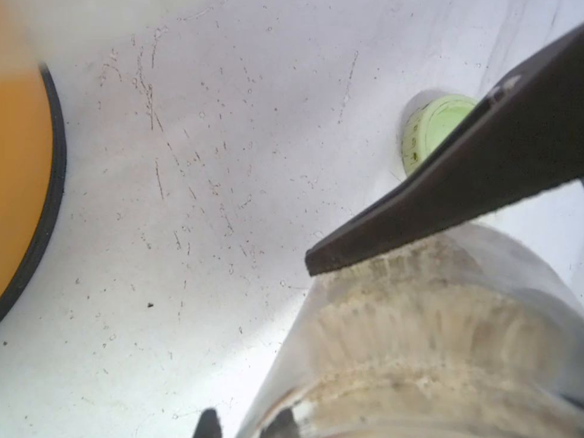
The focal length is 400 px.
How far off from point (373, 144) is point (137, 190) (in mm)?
154

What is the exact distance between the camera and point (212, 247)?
220mm

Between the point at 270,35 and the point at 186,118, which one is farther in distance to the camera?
the point at 270,35

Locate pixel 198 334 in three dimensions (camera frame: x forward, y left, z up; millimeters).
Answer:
(210, 51, -57)

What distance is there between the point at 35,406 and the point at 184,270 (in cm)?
8.9

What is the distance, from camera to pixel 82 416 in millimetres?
183

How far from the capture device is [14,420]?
172 mm

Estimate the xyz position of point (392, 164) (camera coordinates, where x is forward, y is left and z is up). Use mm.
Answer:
(276, -65, 35)

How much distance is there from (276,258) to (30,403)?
13.8 centimetres

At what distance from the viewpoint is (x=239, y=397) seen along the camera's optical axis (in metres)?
0.21

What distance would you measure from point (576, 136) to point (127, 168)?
0.19 m

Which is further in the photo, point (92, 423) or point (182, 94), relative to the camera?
point (182, 94)

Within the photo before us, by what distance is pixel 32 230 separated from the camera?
0.571ft

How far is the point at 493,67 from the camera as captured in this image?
328 mm

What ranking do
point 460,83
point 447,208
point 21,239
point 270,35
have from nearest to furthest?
point 447,208 → point 21,239 → point 270,35 → point 460,83

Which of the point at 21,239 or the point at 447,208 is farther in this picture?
the point at 21,239

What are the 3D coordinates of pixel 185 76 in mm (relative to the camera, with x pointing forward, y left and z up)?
(229, 64, 79)

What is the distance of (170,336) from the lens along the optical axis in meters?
0.20

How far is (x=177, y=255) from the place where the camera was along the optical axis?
8.33 inches

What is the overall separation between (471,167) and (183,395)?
0.18 meters

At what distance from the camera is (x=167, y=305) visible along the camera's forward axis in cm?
20.6

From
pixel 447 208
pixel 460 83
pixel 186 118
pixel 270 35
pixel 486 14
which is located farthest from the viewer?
pixel 486 14
